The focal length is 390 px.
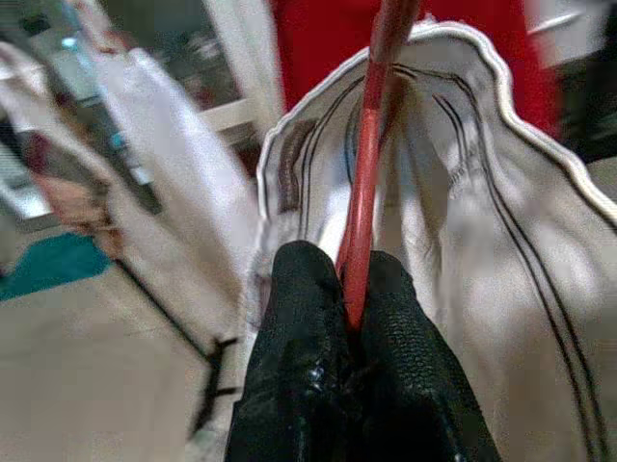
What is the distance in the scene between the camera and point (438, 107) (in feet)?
0.45

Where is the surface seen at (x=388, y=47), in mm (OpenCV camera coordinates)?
(16, -37, 81)

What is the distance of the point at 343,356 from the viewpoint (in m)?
0.06

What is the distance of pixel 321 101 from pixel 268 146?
30 mm

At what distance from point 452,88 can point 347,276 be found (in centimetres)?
8.9

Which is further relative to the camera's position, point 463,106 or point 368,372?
point 463,106

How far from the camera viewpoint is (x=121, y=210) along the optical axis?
510mm

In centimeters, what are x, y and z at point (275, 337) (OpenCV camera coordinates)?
(-0.5, 1.8, 6.3)

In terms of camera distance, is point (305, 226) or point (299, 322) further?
point (305, 226)

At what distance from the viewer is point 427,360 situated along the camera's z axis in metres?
0.06

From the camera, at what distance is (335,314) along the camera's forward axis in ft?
0.22

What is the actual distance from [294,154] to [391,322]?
0.411 feet

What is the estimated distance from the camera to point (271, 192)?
0.586 ft

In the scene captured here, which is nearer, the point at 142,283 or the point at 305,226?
the point at 305,226

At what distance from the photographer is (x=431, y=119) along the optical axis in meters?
0.14

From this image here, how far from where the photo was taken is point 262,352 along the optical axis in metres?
0.06

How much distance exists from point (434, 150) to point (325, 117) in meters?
0.05

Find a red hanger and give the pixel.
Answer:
[370,165]
